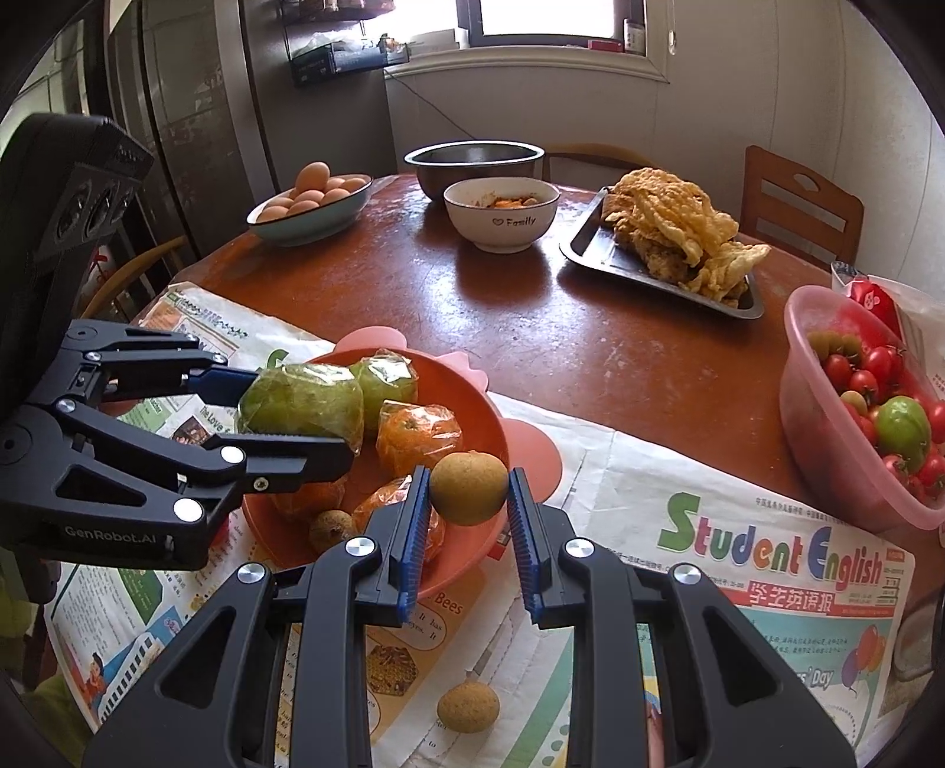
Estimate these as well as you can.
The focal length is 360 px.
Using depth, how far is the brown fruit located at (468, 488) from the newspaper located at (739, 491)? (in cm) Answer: 15.1cm
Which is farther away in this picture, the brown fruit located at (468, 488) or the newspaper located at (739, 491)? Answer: the newspaper
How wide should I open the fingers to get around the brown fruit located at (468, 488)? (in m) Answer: 0.025m
